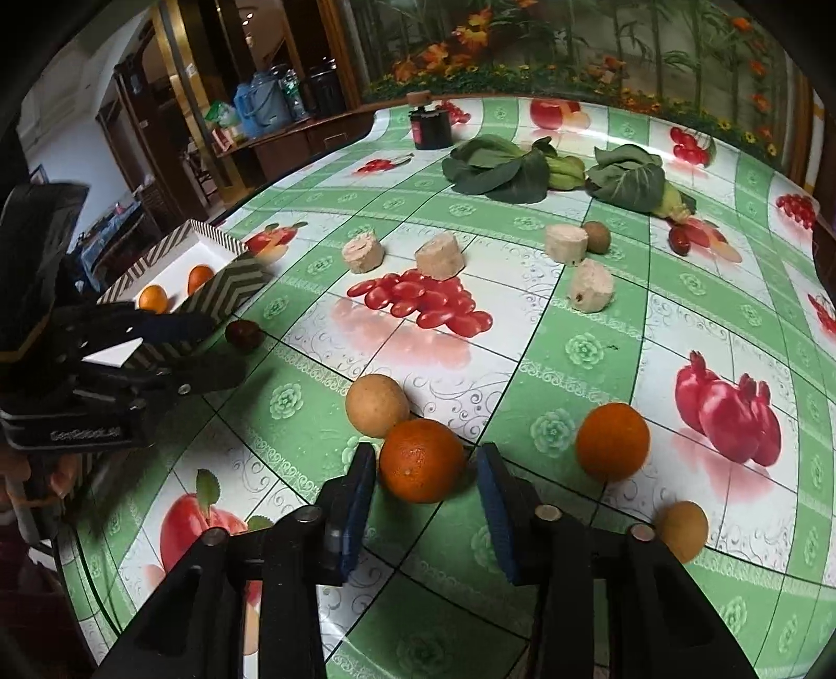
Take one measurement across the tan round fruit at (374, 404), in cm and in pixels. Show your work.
Physical size ≈ 2.6 cm
Endpoints: (350, 422), (401, 386)
Size in the image = √((401 − 350)² + (422 − 386)²) = 62 px
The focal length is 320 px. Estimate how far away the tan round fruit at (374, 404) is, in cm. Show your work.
Distance from the camera = focal length × physical size / size in the image = 320 × 2.6 / 62 = 13.4 cm
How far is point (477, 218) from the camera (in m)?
0.234
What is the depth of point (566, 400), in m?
0.135
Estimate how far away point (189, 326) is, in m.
0.171
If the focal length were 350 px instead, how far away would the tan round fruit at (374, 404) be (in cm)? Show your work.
Distance from the camera = focal length × physical size / size in the image = 350 × 2.6 / 62 = 14.7 cm
